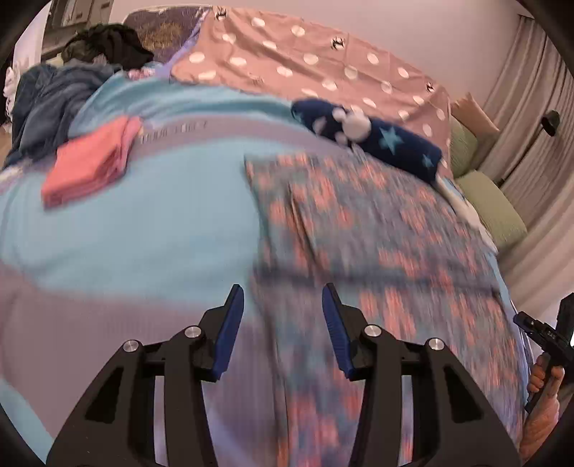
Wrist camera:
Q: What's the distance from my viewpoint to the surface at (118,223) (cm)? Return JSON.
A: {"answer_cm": 19}
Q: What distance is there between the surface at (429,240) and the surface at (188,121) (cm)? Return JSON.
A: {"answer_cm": 47}
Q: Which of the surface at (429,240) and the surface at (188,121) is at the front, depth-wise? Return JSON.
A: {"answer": "surface at (429,240)"}
